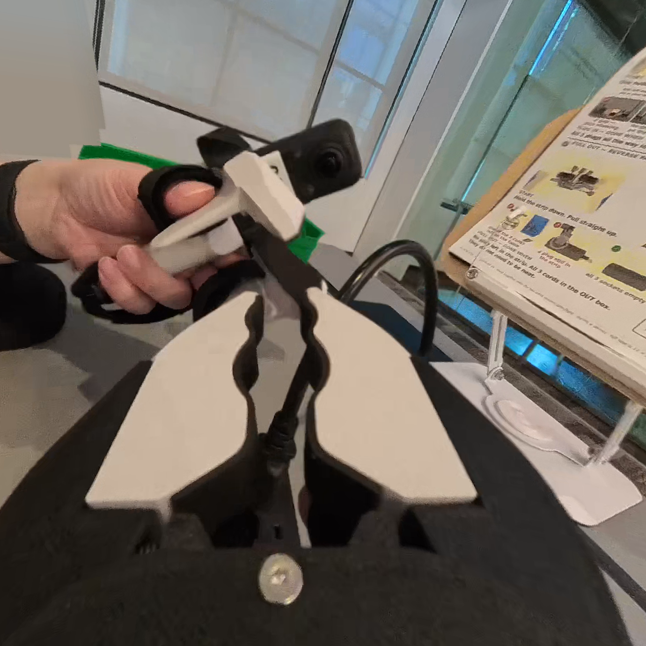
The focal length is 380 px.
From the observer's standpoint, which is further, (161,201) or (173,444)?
(161,201)

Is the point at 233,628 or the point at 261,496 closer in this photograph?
the point at 233,628

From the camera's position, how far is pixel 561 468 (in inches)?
16.86

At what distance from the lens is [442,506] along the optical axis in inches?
2.60

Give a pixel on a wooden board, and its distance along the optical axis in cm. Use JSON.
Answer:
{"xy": [564, 133], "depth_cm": 43.8}

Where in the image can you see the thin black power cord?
(294,392)

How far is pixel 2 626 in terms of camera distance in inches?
1.79

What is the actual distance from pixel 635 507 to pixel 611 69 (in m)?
5.480

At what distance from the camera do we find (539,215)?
42.3 cm

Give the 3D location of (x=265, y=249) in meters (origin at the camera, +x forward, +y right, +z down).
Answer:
(0.193, -0.032, -0.038)

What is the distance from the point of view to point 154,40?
87.87 inches

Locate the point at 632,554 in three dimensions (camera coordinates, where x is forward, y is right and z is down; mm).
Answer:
(357, 260, 199)

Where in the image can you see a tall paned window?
(250, 12)

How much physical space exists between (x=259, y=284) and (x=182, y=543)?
0.494 feet

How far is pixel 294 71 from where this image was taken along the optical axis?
9.062 feet

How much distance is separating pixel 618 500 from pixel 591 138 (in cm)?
37.0

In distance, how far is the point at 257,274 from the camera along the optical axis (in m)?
0.200

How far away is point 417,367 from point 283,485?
6.67 inches

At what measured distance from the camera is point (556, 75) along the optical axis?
13.019ft

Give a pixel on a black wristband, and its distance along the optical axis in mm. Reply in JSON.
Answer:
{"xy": [2, 207], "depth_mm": 200}
